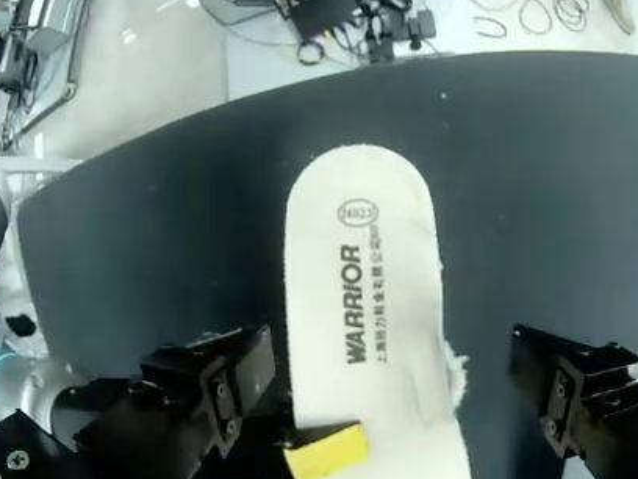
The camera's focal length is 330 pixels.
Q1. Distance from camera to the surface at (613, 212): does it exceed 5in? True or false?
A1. True.

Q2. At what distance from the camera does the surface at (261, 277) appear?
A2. About 12.0in.

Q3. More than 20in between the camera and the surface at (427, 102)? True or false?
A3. False.

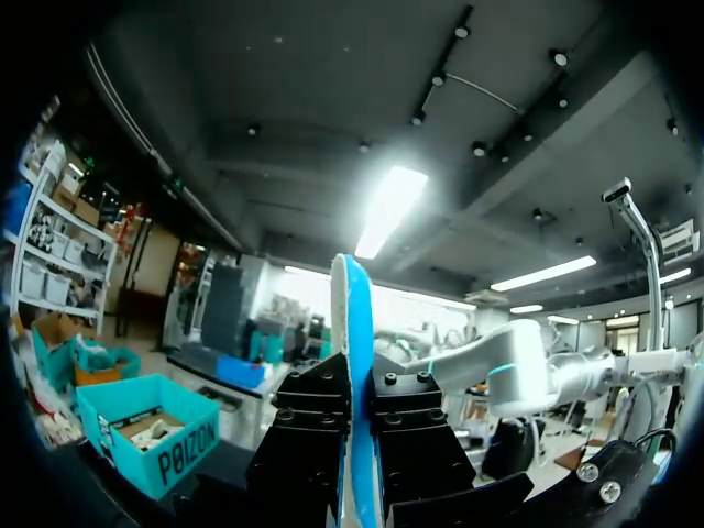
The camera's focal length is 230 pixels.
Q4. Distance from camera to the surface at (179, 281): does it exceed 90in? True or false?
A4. True.

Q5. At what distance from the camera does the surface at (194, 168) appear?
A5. About 83.4in.

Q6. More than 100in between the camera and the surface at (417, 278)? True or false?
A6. True.

